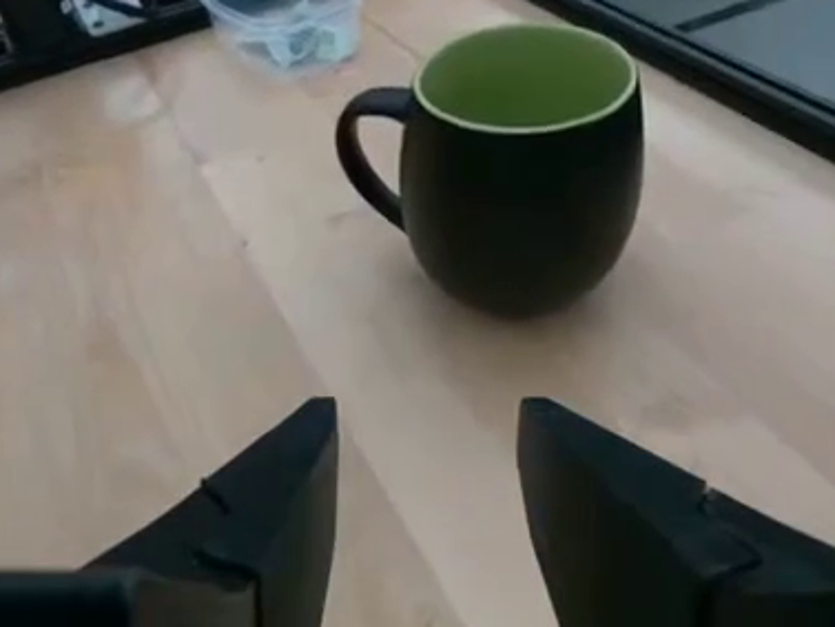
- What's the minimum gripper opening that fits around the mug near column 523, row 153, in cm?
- 10.4 centimetres
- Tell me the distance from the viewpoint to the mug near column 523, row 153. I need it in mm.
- 255 millimetres
